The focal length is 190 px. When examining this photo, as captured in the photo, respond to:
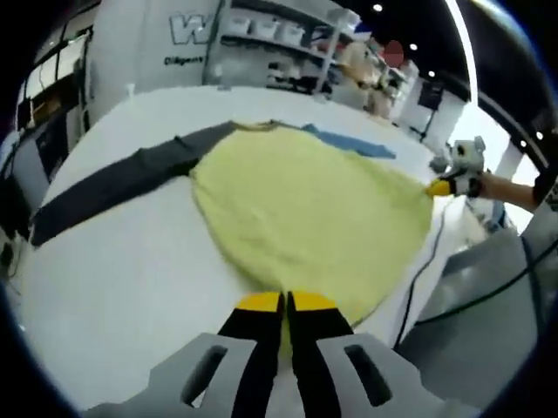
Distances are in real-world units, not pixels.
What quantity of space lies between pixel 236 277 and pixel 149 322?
9.4 centimetres

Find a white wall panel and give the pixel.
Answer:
(148, 43)

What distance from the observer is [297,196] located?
255 mm

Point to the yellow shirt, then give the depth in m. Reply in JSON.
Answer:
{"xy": [305, 209], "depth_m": 0.237}

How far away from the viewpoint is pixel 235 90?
779 mm

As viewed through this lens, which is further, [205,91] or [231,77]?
[231,77]

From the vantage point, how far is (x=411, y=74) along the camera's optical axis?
9.680ft

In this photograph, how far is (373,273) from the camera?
177 millimetres

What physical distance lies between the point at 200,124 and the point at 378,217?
416 mm

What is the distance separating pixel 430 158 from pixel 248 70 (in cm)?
182.0

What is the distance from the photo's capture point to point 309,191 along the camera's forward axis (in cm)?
27.0

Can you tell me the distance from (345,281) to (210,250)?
0.441ft

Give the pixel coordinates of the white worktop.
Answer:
[113, 261]

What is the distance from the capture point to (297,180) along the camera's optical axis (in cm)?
28.3

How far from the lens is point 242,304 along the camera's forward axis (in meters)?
0.089

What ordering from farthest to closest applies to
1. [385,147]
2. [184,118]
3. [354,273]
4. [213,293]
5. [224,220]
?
[385,147] → [184,118] → [224,220] → [354,273] → [213,293]

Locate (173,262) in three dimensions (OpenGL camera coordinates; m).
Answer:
(-0.104, -0.050, -0.148)

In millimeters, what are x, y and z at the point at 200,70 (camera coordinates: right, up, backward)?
(-1120, 1874, -1788)

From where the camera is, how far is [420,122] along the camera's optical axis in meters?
3.454

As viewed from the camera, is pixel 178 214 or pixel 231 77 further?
pixel 231 77
